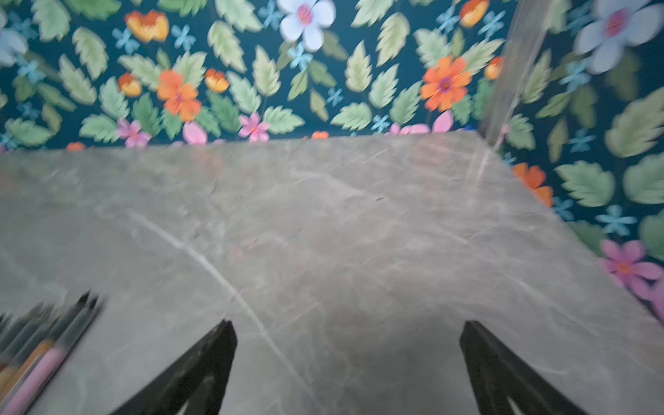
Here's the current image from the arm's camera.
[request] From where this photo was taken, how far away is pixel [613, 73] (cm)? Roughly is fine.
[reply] approx. 27 centimetres
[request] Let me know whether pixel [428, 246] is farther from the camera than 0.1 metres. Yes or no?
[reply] yes
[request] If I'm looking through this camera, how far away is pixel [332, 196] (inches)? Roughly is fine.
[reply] approx. 13 inches
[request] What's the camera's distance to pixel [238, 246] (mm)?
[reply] approx. 265 millimetres
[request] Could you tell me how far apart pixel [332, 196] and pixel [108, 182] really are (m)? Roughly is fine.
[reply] approx. 0.37 metres
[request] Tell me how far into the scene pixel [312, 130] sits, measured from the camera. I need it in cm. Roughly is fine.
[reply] approx. 48 centimetres
